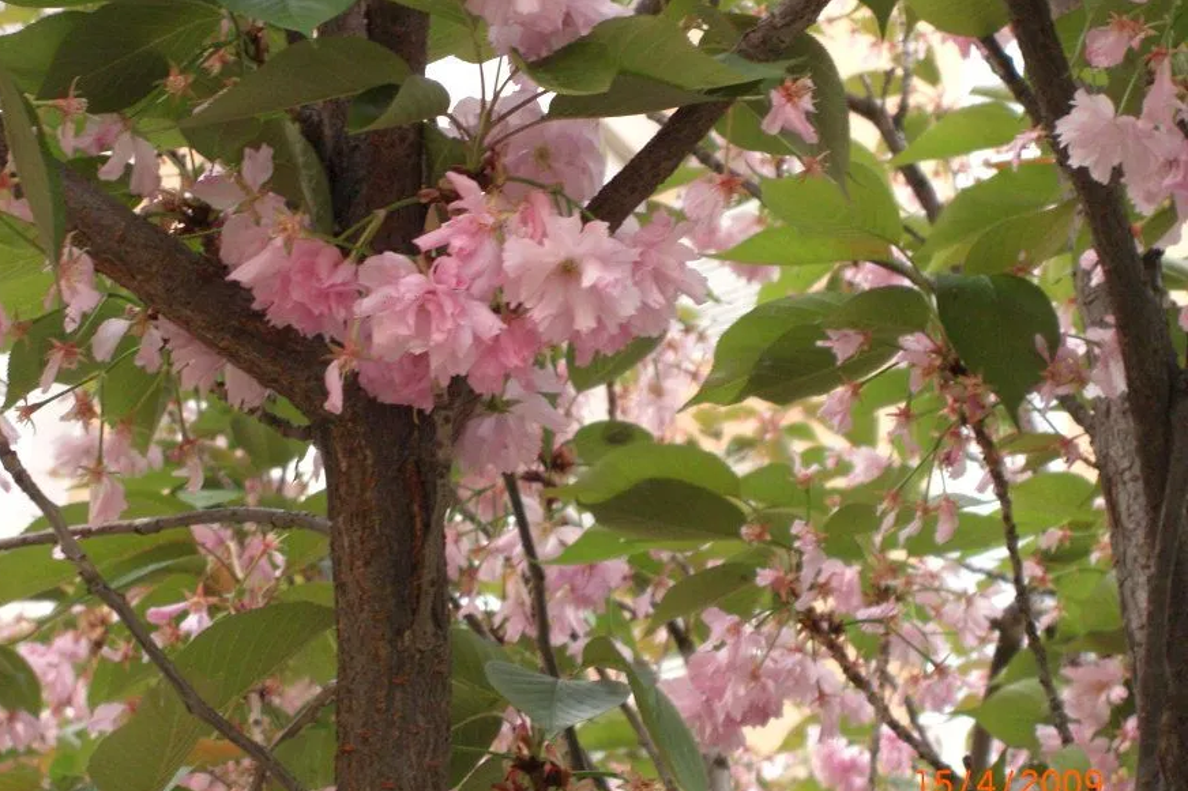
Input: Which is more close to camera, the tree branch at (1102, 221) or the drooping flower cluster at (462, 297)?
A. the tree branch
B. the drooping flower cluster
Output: B. the drooping flower cluster
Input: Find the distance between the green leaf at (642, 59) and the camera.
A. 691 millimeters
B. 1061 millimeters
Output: A. 691 millimeters
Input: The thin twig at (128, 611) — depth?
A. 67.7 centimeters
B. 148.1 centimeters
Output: A. 67.7 centimeters
